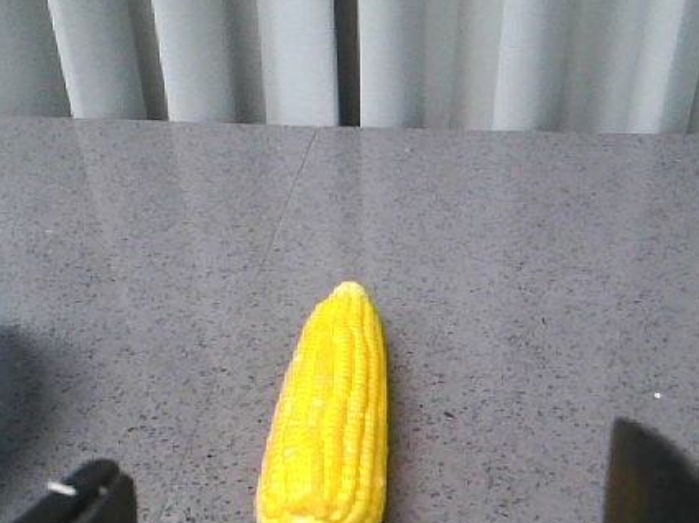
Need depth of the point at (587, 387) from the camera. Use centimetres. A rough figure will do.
41 centimeters
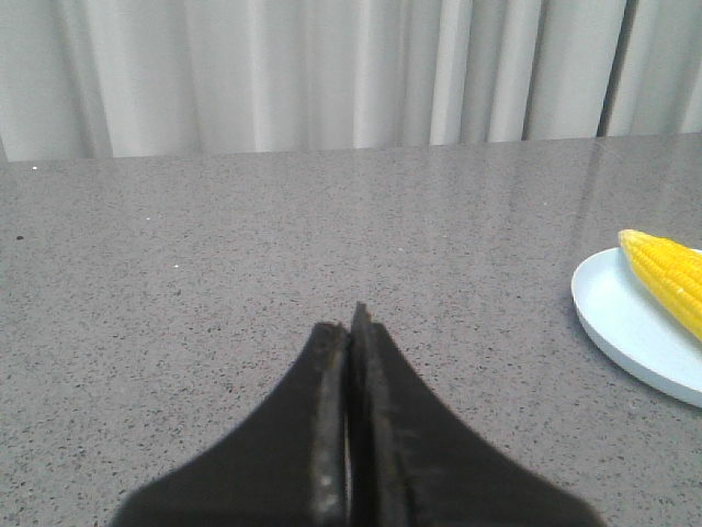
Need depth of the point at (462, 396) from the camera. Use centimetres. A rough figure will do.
33 centimeters
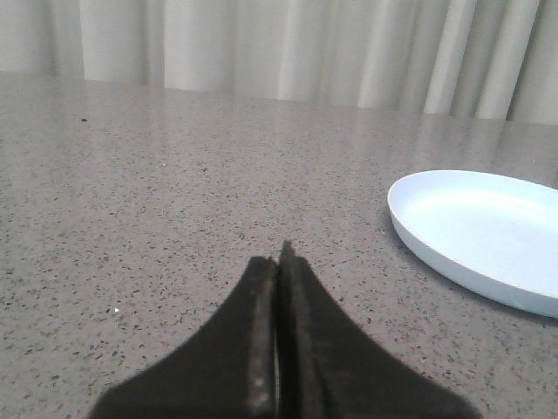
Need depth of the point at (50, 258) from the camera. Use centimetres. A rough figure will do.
25 centimeters
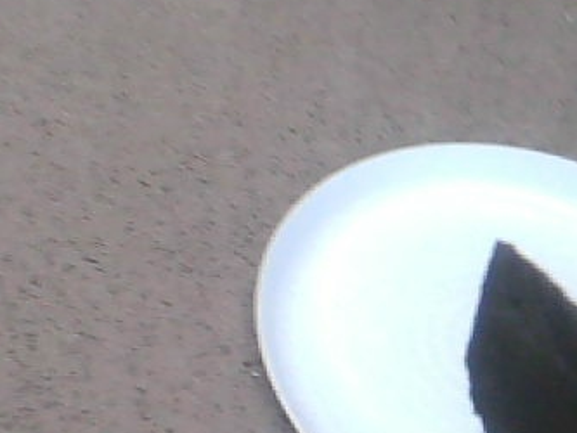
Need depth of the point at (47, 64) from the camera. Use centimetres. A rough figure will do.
45 centimeters
